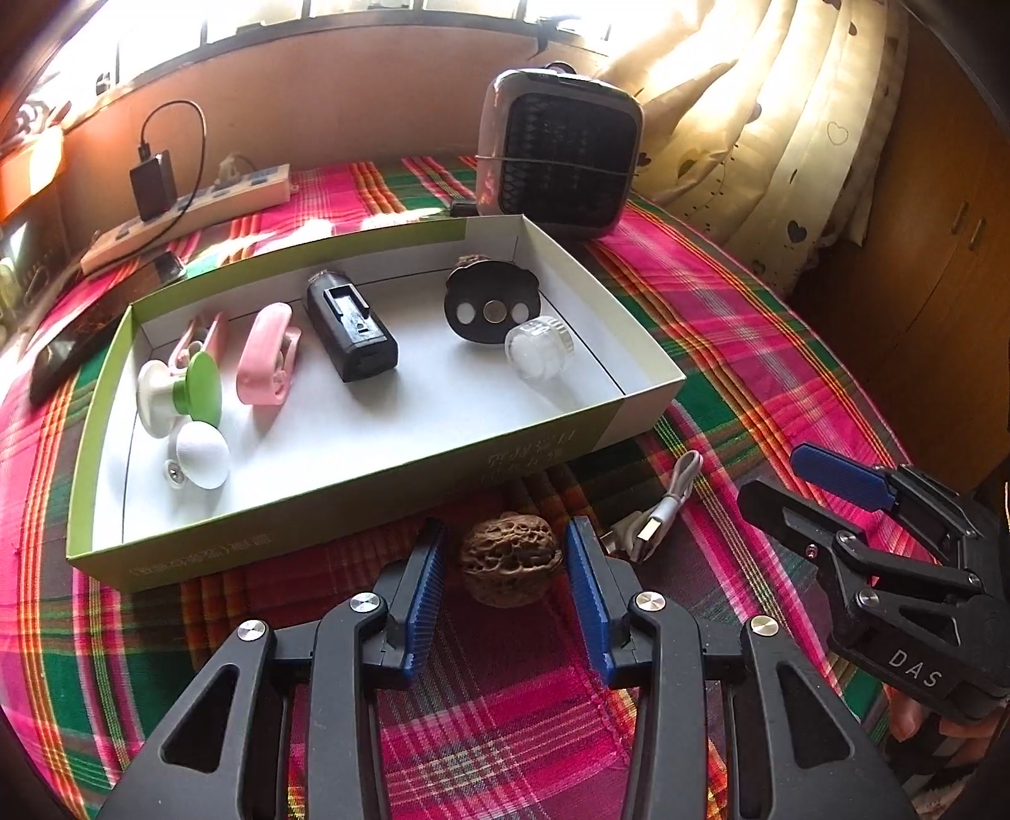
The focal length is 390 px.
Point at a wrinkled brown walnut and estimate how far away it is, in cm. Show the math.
Position in the image: (510, 559)
Opposite edges: (462, 574), (560, 546)
Size in pixels = sqrt((560 - 462)^2 + (574 - 546)^2) = 102 px
Actual size: about 2.9 cm
Depth = focal length * actual size / size in pixels = 390 * 2.9 / 102 = 11.1 cm
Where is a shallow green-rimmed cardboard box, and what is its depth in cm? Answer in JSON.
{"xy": [354, 499], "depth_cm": 10.3}
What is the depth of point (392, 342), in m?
0.16
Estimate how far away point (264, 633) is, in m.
0.06
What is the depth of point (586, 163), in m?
0.22
